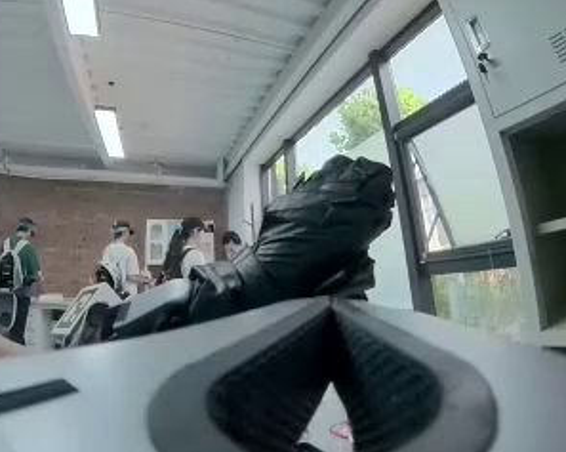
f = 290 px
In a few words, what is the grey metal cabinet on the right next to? The windows
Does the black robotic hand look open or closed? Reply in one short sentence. The black hand looks closed, with its fingers curled in.
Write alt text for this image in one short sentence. A black robotic hand in a bright room with windows, with several people standing in the background.
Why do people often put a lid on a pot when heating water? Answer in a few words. To make it boil faster
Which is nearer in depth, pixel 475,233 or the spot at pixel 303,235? spot at pixel 303,235
